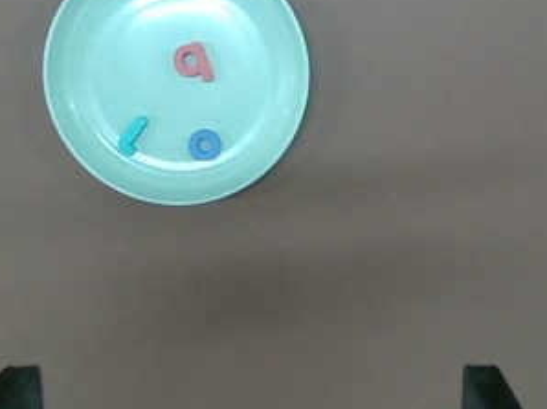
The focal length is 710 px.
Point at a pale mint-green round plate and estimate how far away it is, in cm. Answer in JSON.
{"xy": [173, 121], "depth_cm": 55.6}
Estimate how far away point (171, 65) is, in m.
0.551
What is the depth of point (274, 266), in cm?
57.7
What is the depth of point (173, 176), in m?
0.552
